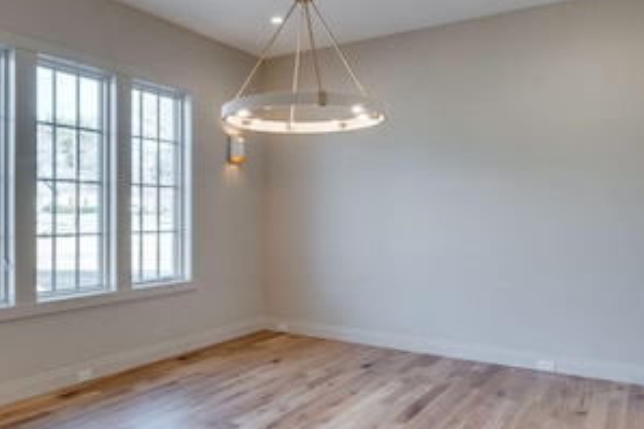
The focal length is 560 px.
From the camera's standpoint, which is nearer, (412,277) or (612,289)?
(612,289)

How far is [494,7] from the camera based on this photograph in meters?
4.96

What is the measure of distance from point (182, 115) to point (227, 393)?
2735mm

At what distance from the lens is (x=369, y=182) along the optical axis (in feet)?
19.1

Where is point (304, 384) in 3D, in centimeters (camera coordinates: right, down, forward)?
(-15, 134, 448)

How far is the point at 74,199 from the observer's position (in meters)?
4.44

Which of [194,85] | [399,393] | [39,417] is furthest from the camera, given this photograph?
[194,85]

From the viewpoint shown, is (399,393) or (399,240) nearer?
(399,393)

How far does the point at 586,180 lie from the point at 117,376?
422cm

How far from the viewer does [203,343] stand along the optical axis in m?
5.60

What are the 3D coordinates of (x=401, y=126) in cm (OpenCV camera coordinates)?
(77, -89, 560)

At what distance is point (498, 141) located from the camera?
5.13 metres

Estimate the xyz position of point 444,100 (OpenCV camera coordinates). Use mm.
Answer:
(1150, -1098, 5400)

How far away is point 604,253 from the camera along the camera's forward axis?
472cm

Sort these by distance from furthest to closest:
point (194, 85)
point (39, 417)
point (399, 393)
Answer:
point (194, 85) → point (399, 393) → point (39, 417)

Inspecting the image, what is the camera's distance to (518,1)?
4.81 m

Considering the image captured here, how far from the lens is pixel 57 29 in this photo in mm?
4163

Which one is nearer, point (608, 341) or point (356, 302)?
point (608, 341)

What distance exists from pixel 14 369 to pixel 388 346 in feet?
11.1

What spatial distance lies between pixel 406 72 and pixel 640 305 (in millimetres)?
2886

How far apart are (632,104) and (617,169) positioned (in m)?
0.52

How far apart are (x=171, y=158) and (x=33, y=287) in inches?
74.2

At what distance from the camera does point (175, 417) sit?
371cm
